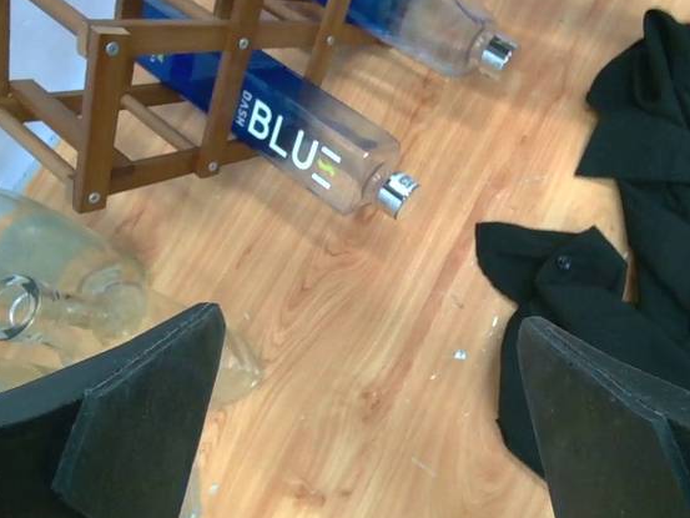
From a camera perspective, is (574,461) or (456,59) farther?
(456,59)

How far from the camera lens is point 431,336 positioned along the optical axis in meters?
0.458

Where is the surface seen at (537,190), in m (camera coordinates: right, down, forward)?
(0.175, -0.062, 0.481)

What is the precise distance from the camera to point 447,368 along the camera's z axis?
0.447 meters

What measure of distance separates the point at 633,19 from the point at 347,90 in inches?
11.60

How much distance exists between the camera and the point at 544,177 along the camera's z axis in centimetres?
48.4

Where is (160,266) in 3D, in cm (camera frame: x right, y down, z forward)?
(-17.6, 0.7, 52.4)

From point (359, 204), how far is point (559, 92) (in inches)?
9.51

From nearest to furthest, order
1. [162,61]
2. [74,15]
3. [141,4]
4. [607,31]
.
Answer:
[74,15] < [141,4] < [162,61] < [607,31]

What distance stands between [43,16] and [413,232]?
0.431m

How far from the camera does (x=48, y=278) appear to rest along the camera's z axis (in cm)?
40.5

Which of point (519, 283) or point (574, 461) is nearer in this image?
point (574, 461)

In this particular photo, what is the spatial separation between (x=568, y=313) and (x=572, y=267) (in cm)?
4.8

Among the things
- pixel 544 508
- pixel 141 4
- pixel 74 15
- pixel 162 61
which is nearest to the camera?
pixel 74 15

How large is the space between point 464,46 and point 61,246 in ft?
1.176

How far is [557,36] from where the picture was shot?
52.7 cm

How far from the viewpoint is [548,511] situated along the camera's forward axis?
401 mm

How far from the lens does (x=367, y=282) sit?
0.483 m

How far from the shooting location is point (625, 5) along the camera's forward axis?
524 millimetres

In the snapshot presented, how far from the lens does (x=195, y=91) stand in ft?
1.589

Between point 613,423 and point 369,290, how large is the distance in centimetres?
39.3

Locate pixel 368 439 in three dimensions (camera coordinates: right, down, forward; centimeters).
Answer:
(2.0, 14.8, 44.1)

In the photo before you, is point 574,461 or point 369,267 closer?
point 574,461
